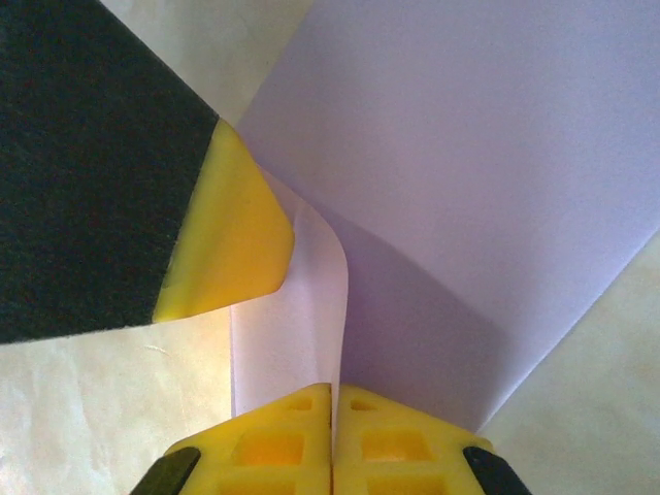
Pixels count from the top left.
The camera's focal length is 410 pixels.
[request] Could you estimate how far the spot at pixel (253, 335) is from the camera? No need to be exact.
[reply] 4 inches.
[request] How far away does the sheet at (474, 186) sit from the point where this was shot? No need to be exact.
[reply] 3 inches.
[request] Estimate the camera's range to the spot at pixel (86, 394). No need to be exact.
[reply] 5 inches.
[request] What's the depth to the spot at pixel (95, 427)? No need to be exact.
[reply] 5 inches.
[request] distance camera the spot at pixel (490, 358)
No need to be exact.
[reply] 3 inches.
[request] Give the depth of the spot at pixel (394, 394) relative to the camera. No need to be exact.
[reply] 4 inches.
